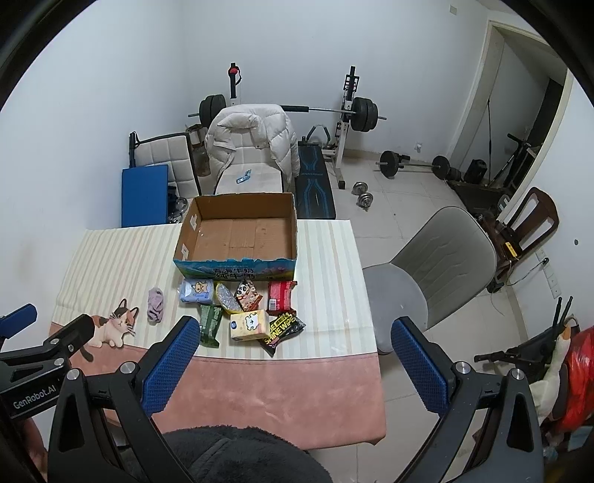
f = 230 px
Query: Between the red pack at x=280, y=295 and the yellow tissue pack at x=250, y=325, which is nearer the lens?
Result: the yellow tissue pack
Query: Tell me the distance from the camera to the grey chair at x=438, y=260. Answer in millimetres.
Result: 854 mm
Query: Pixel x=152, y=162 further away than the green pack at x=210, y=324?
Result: yes
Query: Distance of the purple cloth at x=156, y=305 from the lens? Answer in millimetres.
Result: 544 mm
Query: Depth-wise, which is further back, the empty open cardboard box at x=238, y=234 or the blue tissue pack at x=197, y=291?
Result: the empty open cardboard box
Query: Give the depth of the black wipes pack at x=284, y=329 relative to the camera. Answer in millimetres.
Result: 556 mm
